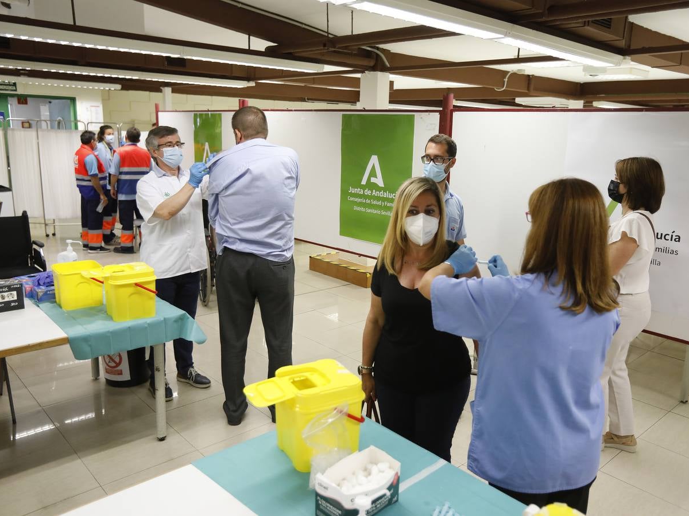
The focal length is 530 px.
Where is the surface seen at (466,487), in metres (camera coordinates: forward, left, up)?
(1.47, -0.34, -0.64)

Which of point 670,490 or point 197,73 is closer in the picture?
point 670,490

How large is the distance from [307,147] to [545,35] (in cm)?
212

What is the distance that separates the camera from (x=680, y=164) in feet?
9.73

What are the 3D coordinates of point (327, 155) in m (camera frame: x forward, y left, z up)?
(4.57, 0.14, 0.88)

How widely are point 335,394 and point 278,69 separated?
22.2 ft

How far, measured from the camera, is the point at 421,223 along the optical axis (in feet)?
6.38

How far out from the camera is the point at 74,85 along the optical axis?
8.75 m

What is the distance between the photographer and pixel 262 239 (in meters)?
2.94

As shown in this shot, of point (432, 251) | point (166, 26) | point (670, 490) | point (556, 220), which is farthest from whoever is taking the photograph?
point (166, 26)

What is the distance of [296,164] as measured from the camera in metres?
3.07

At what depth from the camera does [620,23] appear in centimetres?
409

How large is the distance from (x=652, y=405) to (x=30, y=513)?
378cm

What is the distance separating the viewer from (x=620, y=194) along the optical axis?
9.40 ft

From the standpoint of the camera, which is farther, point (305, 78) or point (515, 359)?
point (305, 78)

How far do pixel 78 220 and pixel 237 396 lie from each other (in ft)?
28.0

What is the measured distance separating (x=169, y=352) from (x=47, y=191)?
592cm

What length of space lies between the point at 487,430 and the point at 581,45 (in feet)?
11.6

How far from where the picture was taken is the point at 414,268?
2.00m

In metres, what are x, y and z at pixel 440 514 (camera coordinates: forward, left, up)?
(1.34, -0.24, -0.65)

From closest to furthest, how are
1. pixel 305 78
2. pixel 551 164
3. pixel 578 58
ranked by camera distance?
pixel 551 164, pixel 578 58, pixel 305 78

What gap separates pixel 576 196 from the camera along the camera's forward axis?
135cm

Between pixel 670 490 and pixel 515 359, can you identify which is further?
pixel 670 490
